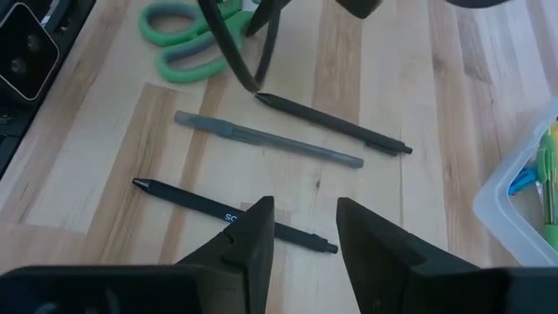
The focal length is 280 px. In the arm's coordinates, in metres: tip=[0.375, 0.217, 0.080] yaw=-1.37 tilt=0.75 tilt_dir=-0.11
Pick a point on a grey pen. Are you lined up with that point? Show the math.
Grey pen: at (225, 129)
Spot straight below the gripper: (258, 230)
Gap right in the picture ≈ -0.027 m
Gap up in the picture ≈ 0.072 m
Picture right, in the arm's axes = (cos(yaw), sin(yaw)) = (cos(-1.37), sin(-1.37)) = (0.199, -0.980)
Picture up, in the arm's axes = (-sin(yaw), cos(yaw)) = (0.980, 0.199)
Move = gap right × picture right + gap up × picture up = -0.027 × (0.199, -0.980) + 0.072 × (0.980, 0.199) = (0.065, 0.041) m
Goal = tip + move = (0.375, 0.217) + (0.065, 0.041) = (0.440, 0.258) m
Distance to move = √(0.065² + 0.041²) = 0.077 m
Lined up (within 0.02 m)? 0.077 ≥ 0.02, so no
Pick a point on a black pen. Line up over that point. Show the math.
Black pen: at (163, 191)
Spot straight below the gripper: (258, 230)
Gap right in the picture ≈ -0.064 m
Gap up in the picture ≈ 0.022 m
Picture right, in the arm's axes = (cos(yaw), sin(yaw)) = (cos(-1.37), sin(-1.37)) = (0.199, -0.980)
Picture up, in the arm's axes = (-sin(yaw), cos(yaw)) = (0.980, 0.199)
Move = gap right × picture right + gap up × picture up = -0.064 × (0.199, -0.980) + 0.022 × (0.980, 0.199) = (0.009, 0.067) m
Goal = tip + move = (0.375, 0.217) + (0.009, 0.067) = (0.384, 0.284) m
Distance to move = √(0.009² + 0.067²) = 0.068 m
Already lined up (within 0.02 m)? 0.068 ≥ 0.02, so no
